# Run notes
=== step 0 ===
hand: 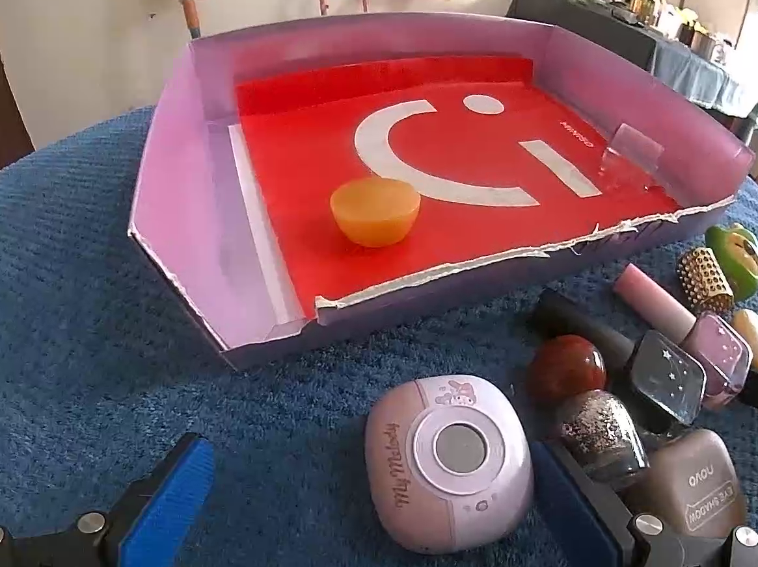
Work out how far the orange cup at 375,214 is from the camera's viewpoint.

about 0.158 meters

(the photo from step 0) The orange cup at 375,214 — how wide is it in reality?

about 0.036 meters

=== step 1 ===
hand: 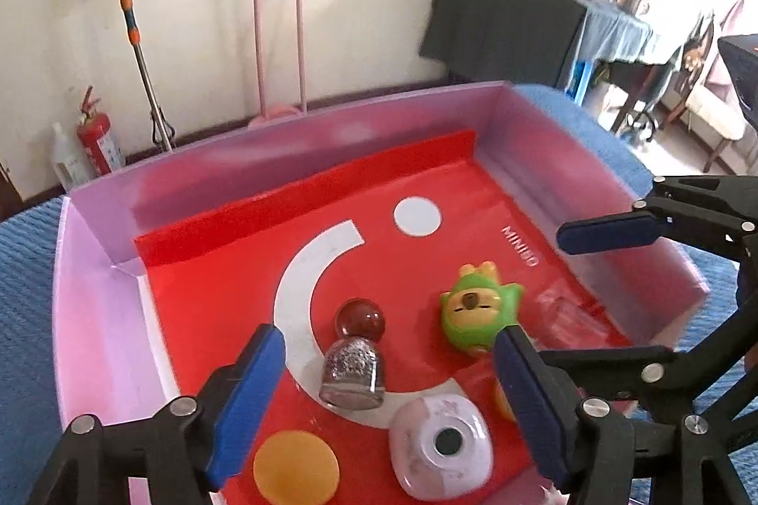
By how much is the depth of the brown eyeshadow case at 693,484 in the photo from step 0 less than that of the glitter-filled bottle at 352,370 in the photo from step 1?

0.071 meters

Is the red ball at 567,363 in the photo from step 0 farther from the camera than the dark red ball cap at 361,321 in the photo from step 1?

no

